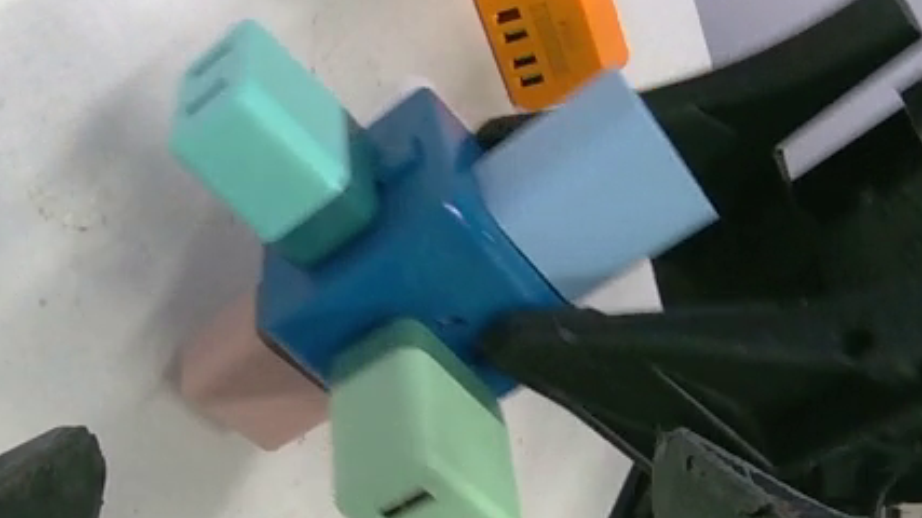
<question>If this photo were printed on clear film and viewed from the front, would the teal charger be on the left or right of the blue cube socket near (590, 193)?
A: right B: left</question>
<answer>B</answer>
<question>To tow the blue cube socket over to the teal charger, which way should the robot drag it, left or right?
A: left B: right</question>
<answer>A</answer>
